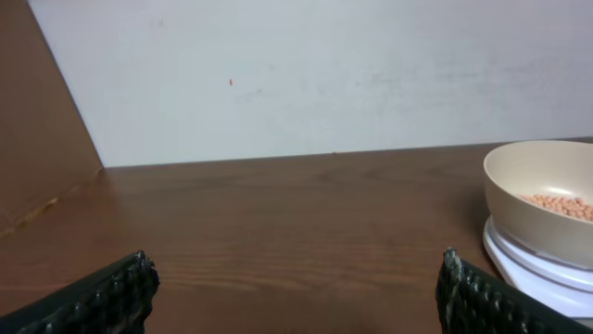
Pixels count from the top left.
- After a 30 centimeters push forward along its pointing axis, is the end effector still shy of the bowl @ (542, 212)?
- no
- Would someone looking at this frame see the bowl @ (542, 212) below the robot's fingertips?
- No.
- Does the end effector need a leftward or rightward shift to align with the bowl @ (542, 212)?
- Going by the photo, right.
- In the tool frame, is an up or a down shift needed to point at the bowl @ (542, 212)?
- It's down.
